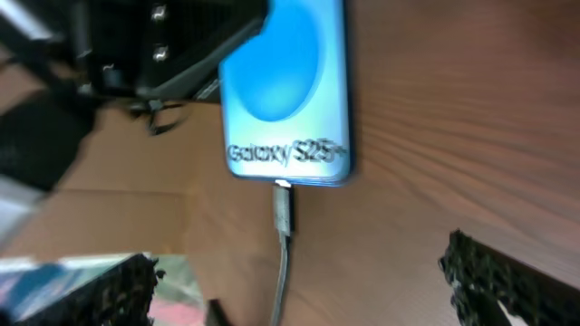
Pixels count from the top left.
Q1. What is the fingertip distance to the phone, in millimeters? Format: JSON
A1. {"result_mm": 77}

